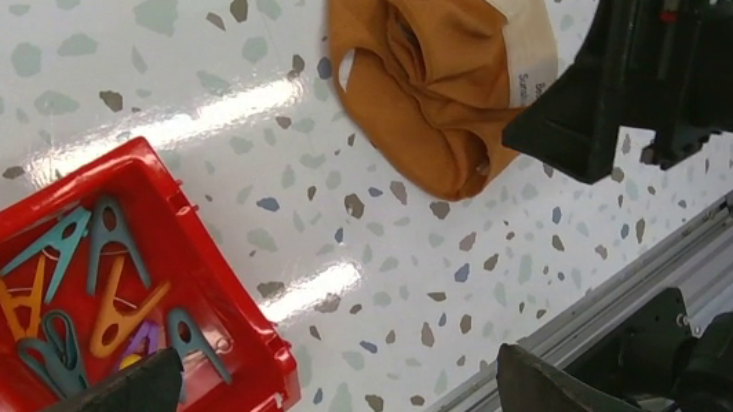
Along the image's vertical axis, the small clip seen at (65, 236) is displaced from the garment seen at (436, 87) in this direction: down.
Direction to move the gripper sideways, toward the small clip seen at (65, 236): left.
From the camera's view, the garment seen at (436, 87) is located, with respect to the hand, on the right.
